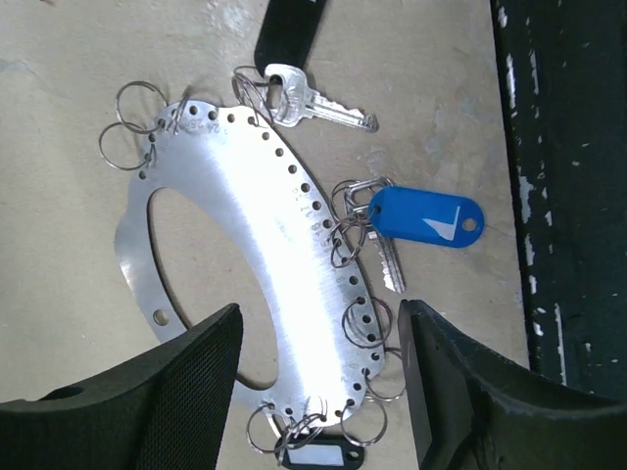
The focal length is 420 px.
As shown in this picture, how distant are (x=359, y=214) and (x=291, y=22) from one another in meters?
0.086

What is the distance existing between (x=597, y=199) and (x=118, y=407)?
17.0 cm

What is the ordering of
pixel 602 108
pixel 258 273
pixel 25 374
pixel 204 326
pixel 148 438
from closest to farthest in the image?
1. pixel 148 438
2. pixel 204 326
3. pixel 602 108
4. pixel 258 273
5. pixel 25 374

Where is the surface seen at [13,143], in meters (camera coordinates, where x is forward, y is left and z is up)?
(0.237, 0.160, 0.049)

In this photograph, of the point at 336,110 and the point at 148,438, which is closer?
the point at 148,438

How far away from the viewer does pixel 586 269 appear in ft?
0.528

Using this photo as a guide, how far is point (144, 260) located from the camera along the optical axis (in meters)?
0.228

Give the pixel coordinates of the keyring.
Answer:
(349,235)

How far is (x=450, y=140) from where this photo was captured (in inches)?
6.67

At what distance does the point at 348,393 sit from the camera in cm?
20.8

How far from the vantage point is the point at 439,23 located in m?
0.161

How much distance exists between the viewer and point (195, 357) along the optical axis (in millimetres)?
102

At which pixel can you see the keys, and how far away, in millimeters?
(319,107), 182 millimeters

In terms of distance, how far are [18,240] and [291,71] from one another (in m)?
0.189

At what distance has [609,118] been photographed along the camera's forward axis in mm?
147

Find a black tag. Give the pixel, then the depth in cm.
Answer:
(292, 29), 17.6 cm

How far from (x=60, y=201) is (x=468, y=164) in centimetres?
21.1

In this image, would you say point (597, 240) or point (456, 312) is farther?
point (456, 312)

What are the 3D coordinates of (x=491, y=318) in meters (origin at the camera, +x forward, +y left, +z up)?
(0.180, -0.079, -0.037)

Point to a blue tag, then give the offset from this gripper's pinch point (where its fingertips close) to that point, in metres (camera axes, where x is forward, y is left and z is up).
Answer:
[425, 217], offset (0.028, -0.043, 0.033)

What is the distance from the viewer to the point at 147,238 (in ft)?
0.735
